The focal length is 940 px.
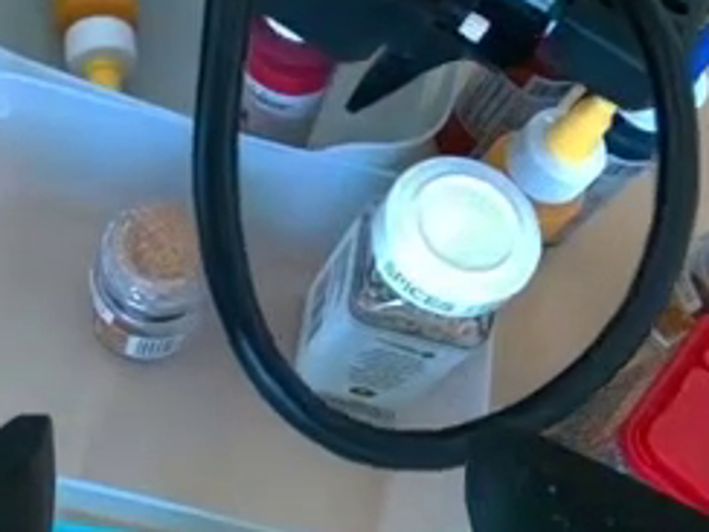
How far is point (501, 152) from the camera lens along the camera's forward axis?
32.1cm

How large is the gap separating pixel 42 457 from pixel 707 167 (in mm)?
413

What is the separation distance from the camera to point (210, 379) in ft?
1.115

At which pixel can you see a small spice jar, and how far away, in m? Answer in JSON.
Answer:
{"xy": [143, 277], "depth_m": 0.285}

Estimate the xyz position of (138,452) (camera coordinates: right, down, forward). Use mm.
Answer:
(-76, 65, 320)

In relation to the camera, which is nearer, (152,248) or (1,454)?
(1,454)

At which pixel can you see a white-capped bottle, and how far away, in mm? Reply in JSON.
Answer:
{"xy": [419, 289], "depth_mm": 259}

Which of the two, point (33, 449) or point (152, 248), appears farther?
point (152, 248)

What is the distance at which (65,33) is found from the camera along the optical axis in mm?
363

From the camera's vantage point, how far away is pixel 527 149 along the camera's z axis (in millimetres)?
307

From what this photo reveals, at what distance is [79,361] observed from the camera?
328mm

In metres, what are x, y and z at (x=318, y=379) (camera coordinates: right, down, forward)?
(-0.014, 0.039, 0.330)

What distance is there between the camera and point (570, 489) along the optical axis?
0.291 ft

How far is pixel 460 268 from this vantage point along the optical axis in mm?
262

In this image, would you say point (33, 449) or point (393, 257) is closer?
point (33, 449)

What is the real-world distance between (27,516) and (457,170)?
206 millimetres

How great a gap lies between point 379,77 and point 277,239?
0.269 feet

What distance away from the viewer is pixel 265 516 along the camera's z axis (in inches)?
12.75

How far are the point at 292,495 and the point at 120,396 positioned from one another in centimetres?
7.0
